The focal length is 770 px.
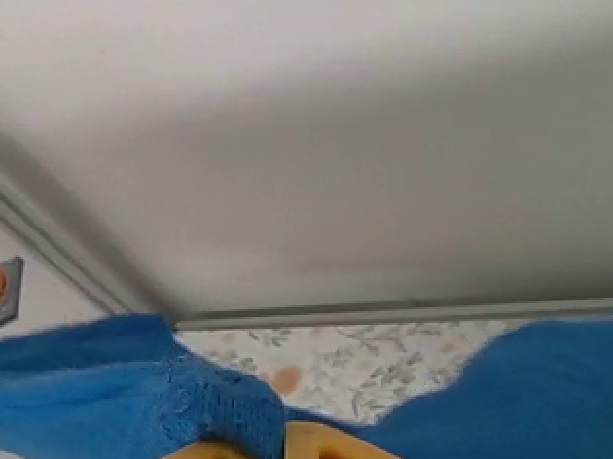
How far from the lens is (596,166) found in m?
0.598

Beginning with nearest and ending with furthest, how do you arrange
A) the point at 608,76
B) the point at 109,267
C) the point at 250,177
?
the point at 608,76
the point at 250,177
the point at 109,267

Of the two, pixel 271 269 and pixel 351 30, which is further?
pixel 271 269

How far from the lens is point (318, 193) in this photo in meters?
0.752

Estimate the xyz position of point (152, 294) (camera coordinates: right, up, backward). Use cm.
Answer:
(-21.7, -9.1, -107.6)

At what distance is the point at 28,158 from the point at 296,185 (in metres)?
0.384

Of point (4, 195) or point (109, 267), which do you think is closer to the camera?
point (4, 195)

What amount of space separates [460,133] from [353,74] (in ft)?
0.323

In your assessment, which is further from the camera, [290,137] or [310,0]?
[290,137]

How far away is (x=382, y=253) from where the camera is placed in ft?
2.609

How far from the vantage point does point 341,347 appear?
2.762 ft

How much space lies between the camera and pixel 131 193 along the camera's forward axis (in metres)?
0.896

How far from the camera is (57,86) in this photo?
2.584ft

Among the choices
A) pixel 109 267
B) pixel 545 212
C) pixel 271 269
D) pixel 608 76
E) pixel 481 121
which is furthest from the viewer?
pixel 109 267

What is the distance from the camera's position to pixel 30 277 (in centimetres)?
95.7

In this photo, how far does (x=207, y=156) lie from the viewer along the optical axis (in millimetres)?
777

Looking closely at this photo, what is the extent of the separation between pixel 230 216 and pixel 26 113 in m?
0.264

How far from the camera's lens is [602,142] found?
57.9 centimetres

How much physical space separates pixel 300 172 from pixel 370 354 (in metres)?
0.212

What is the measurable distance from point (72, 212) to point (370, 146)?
47.1 centimetres

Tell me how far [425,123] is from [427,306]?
0.281m

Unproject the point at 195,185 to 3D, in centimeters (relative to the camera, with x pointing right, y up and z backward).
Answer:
(-12.1, 4.8, -82.8)

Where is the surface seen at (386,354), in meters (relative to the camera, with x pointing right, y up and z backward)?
(0.081, -0.128, -0.799)
